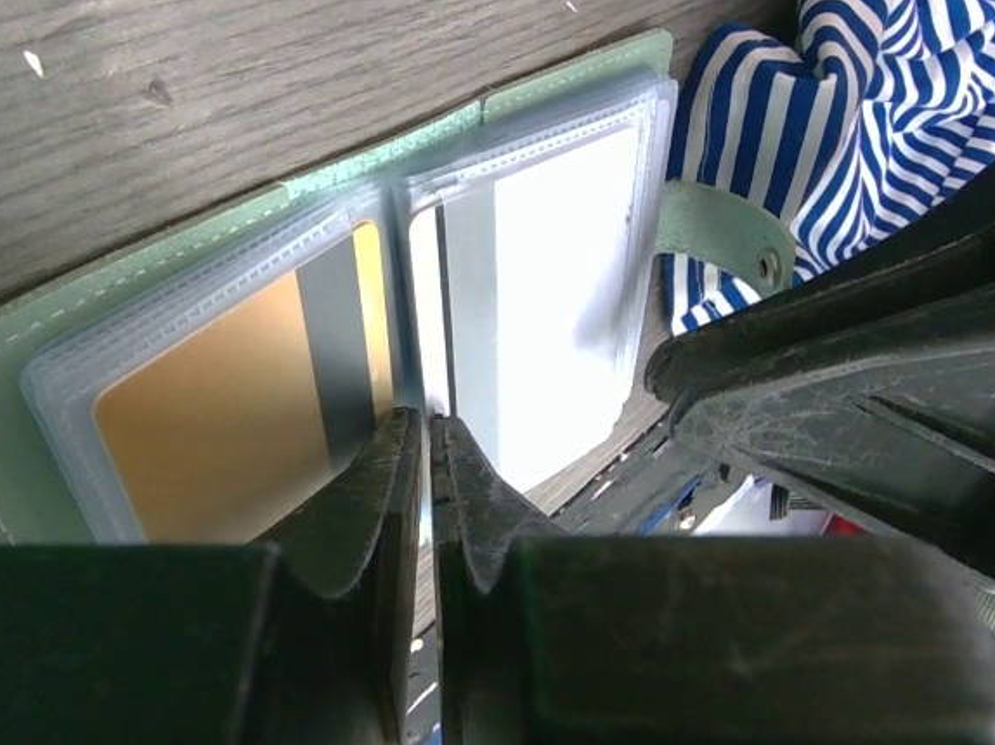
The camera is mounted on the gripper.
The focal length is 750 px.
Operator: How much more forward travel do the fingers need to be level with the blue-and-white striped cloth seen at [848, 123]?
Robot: about 7.0 cm
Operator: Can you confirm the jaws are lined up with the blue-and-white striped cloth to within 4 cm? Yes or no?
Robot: no
